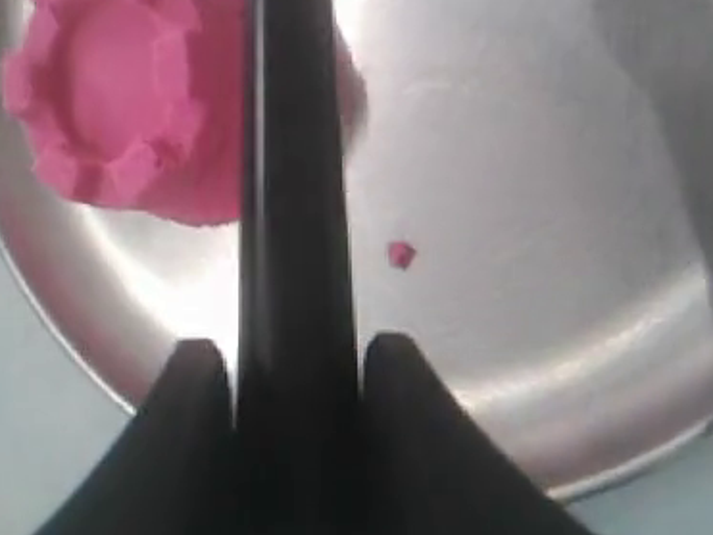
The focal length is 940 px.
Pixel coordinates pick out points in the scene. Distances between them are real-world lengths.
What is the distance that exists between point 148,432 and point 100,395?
0.652 feet

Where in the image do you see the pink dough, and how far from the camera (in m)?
(131, 79), 0.221 m

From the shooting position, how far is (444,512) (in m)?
0.08

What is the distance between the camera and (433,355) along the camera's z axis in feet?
0.74

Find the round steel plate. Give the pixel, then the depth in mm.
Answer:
(583, 345), 208 mm

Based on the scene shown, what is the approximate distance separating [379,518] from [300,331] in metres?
0.03

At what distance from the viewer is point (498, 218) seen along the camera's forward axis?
21.7 cm

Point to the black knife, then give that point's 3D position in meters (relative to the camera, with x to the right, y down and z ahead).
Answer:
(293,76), at (-0.008, -0.026, 0.126)

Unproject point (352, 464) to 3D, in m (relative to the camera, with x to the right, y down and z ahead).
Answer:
(-0.001, 0.021, 0.105)

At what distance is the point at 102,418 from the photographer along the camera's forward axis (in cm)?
28.5

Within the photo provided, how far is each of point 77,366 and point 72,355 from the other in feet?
0.08

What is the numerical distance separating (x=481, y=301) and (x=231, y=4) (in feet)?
0.29

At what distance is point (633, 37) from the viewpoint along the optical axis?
0.20 meters

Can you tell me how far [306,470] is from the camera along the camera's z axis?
0.10 metres

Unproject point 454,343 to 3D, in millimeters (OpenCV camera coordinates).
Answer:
(22, 17, 222)

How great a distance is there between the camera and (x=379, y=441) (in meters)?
0.09

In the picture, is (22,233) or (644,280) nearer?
(644,280)

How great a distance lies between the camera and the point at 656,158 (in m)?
0.20

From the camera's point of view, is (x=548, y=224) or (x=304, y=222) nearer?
(x=304, y=222)

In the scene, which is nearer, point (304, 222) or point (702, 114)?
point (304, 222)
